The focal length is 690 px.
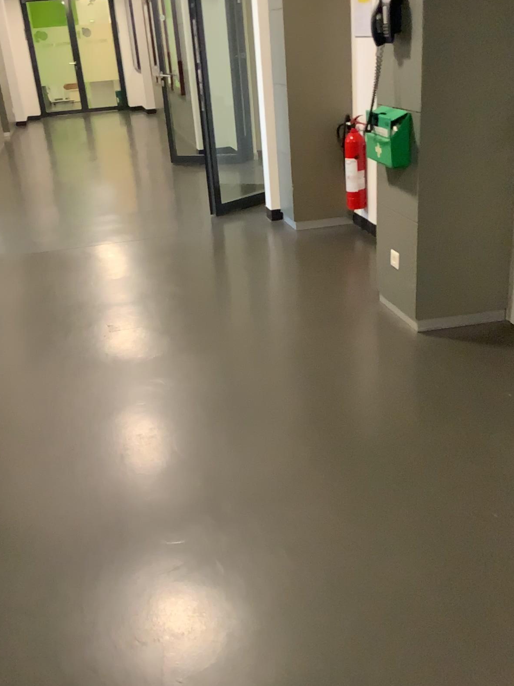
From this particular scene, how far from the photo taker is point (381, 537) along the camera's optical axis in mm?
2162

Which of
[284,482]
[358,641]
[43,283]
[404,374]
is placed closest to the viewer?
[358,641]

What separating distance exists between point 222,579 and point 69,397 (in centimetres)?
141

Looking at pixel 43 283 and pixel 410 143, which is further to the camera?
pixel 43 283

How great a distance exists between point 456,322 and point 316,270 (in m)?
1.20

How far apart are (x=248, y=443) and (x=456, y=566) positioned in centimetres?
96

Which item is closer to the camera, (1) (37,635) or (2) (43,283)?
(1) (37,635)

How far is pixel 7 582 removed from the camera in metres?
2.11

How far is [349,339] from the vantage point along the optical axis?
349cm

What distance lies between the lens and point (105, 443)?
110 inches

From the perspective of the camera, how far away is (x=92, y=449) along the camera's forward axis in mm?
2749

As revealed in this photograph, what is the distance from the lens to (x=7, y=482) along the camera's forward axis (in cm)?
259

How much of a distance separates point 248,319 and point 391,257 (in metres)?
0.85

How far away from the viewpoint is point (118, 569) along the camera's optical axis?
2.13 m

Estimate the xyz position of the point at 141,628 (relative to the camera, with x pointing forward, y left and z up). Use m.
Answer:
(1.91, 0.31, -0.77)

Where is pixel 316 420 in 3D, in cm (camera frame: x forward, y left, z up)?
(282, -24, -31)

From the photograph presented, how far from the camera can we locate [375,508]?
7.52 feet

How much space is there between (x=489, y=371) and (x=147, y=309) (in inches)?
77.7

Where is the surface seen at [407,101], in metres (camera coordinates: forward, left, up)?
(3.19, -0.71, 1.14)

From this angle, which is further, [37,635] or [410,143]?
[410,143]

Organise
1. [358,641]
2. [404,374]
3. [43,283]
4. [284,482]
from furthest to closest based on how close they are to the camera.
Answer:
[43,283], [404,374], [284,482], [358,641]

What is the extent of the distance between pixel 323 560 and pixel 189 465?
2.32 feet

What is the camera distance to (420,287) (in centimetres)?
339
